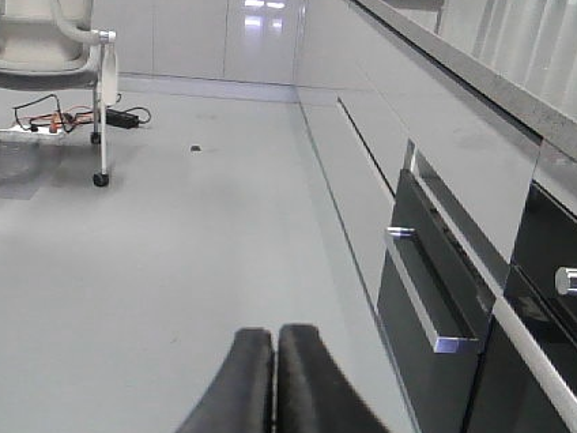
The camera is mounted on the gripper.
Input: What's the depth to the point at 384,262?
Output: Close to 5.5 ft.
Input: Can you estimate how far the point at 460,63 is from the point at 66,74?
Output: Roughly 5.6 ft in a straight line.
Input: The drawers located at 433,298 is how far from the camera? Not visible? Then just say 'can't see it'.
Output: Close to 4.1 ft.
